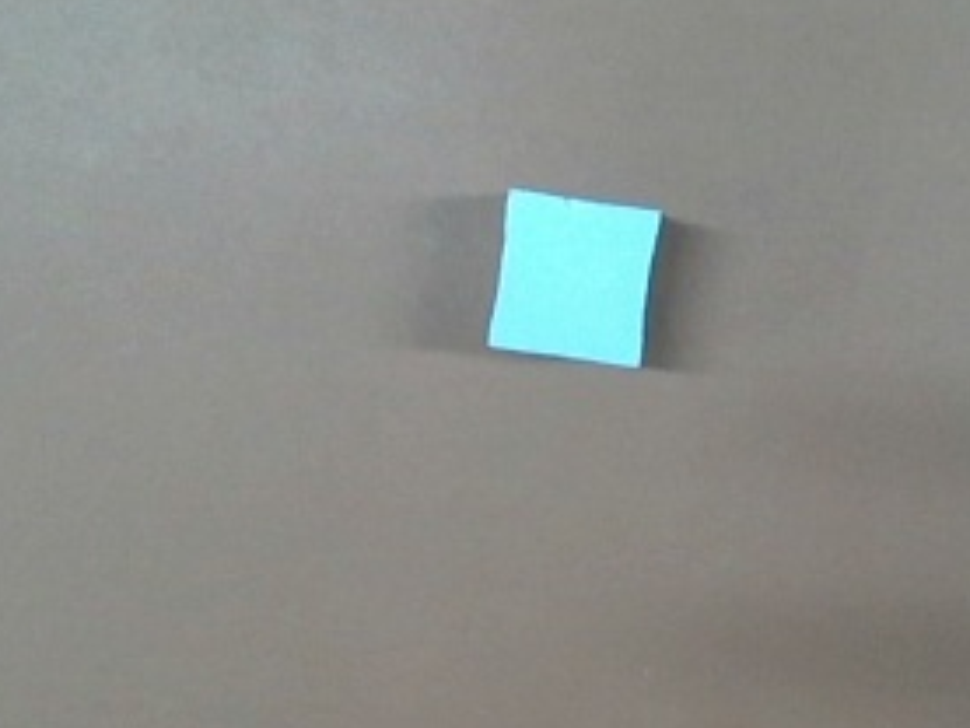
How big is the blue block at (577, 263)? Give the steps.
True size ≈ 5.9 cm
Edges: (565, 358), (585, 202)
Size in the image = √((585 - 565)² + (358 - 202)²) = 157 px
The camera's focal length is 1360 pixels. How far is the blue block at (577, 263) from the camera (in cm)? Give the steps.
Depth = focal length · true size / size in the image = 1360 · 5.9 / 157 = 51.1 cm
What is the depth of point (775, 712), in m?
0.616
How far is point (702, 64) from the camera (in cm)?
55.9
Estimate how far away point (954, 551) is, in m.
0.601
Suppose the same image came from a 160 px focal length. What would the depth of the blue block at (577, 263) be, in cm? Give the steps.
Depth = focal length · true size / size in the image = 160 · 5.9 / 157 = 6.0 cm
